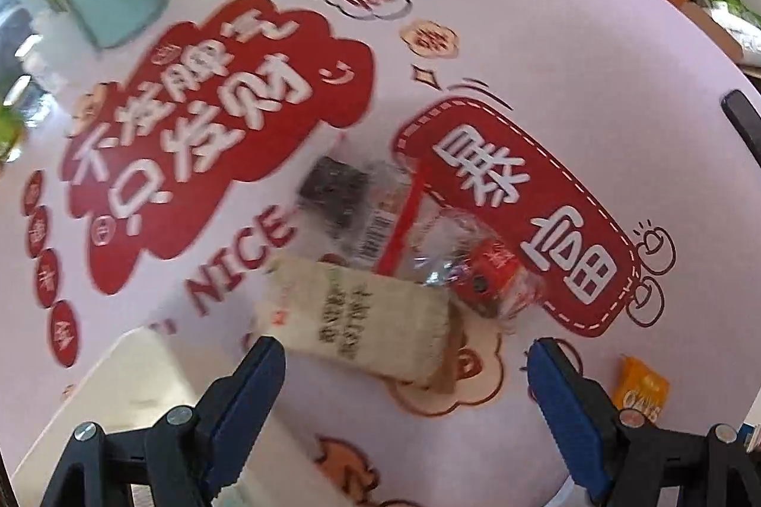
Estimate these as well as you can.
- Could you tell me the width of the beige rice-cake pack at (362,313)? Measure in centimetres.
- about 5.7 cm
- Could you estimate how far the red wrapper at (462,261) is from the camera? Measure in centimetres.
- about 20.7 cm
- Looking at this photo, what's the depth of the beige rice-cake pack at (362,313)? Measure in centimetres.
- about 21.3 cm
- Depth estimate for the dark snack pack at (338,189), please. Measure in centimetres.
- about 23.6 cm
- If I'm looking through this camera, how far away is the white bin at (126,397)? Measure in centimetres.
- about 16.6 cm
